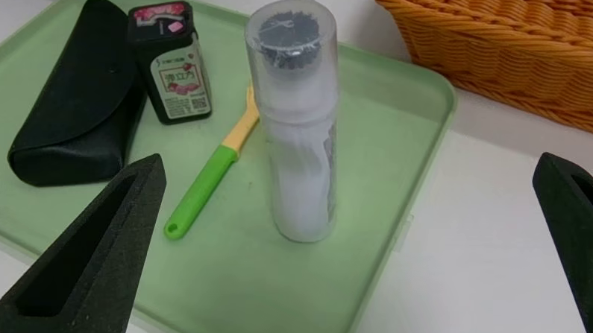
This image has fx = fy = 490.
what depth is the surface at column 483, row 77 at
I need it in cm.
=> 36.4 cm.
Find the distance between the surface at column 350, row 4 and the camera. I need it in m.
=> 0.464 m.
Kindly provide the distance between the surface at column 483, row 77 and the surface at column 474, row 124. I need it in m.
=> 0.035 m.
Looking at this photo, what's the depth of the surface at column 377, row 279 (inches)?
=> 11.2 in.
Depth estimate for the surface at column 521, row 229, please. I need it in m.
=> 0.309 m.
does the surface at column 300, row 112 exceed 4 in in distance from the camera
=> Yep.
